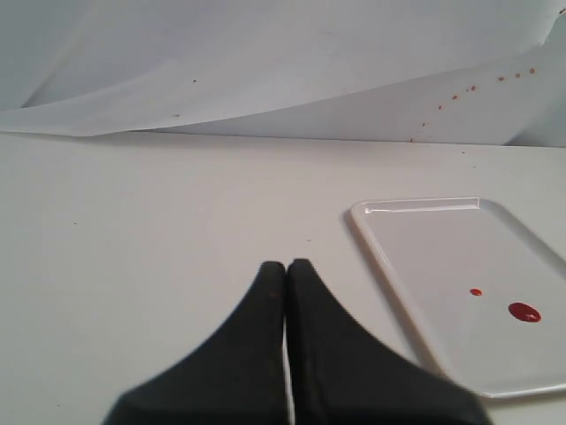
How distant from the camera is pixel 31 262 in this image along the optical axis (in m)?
0.41

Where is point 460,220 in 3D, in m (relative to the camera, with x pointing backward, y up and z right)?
(-0.524, -0.034, 0.214)

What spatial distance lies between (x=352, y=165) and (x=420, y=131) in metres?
0.17

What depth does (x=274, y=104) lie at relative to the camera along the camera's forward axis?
630 mm

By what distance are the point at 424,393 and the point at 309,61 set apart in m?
0.58

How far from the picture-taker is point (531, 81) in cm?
69.3

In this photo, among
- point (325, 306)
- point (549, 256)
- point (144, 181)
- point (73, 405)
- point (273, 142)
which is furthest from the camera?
point (273, 142)

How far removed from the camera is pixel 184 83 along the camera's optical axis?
608mm

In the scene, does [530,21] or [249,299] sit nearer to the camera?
[249,299]

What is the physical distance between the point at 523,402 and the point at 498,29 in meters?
0.47

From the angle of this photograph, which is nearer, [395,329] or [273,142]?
[395,329]

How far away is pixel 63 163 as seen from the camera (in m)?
0.58

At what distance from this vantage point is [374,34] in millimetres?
584

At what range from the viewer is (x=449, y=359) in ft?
1.11

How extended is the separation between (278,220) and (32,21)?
0.40m

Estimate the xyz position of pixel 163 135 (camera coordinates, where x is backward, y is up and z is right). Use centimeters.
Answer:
(-68.8, 9.0, -18.7)

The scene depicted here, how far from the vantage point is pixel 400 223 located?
51.2 cm

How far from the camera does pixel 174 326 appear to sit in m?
0.35

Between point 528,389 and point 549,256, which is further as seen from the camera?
point 549,256

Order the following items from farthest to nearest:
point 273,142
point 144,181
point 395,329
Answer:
1. point 273,142
2. point 144,181
3. point 395,329

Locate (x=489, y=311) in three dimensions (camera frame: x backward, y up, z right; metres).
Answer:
(-0.393, -0.106, 0.186)

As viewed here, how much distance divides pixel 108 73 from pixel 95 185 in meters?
0.16

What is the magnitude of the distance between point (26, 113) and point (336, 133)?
465mm
